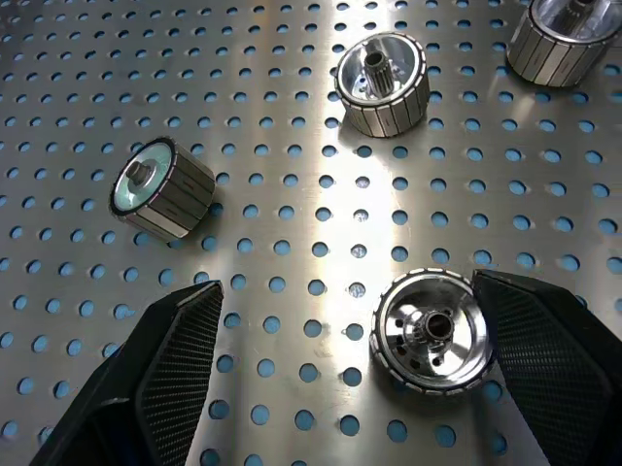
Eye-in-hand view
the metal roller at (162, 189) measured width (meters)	0.036
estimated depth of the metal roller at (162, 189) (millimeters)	138
